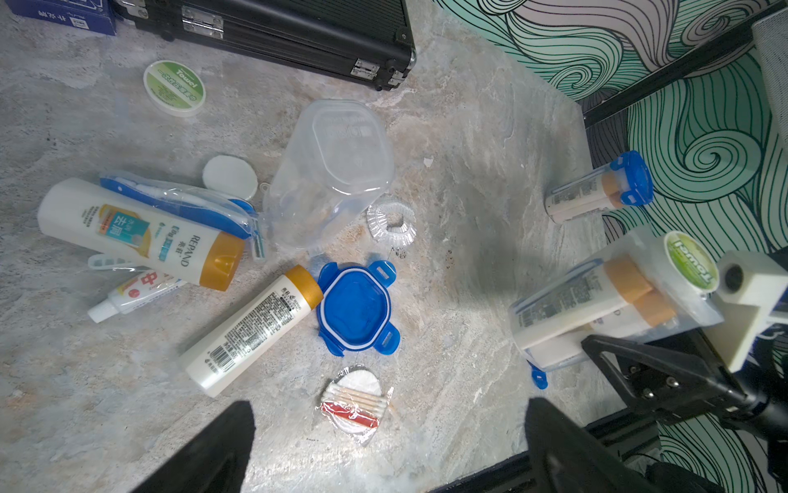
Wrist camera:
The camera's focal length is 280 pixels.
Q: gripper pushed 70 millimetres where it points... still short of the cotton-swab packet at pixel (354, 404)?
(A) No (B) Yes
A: B
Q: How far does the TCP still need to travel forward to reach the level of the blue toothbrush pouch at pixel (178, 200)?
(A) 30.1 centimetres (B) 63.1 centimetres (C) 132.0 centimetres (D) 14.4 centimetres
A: D
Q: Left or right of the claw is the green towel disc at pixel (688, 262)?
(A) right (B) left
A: A
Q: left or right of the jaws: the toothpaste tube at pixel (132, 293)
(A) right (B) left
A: B
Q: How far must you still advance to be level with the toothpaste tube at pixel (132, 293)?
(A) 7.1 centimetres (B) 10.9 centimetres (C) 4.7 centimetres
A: B
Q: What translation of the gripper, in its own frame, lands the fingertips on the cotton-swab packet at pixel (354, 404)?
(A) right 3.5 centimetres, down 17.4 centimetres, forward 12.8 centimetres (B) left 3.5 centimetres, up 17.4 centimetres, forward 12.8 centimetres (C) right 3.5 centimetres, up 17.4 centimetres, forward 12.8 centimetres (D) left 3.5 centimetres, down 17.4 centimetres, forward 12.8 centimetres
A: D
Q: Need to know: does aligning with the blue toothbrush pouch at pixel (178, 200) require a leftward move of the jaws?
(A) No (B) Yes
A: B
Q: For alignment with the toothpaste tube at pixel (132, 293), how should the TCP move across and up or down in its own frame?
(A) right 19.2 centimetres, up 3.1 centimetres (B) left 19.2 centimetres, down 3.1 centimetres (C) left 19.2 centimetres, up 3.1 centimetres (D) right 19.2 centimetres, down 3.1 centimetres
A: B
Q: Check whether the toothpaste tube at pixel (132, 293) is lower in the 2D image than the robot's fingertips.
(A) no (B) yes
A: A
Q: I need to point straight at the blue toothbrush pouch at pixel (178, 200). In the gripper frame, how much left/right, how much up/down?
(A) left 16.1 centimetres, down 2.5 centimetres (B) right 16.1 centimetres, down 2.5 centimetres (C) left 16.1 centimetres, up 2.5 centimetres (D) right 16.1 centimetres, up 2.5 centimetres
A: C
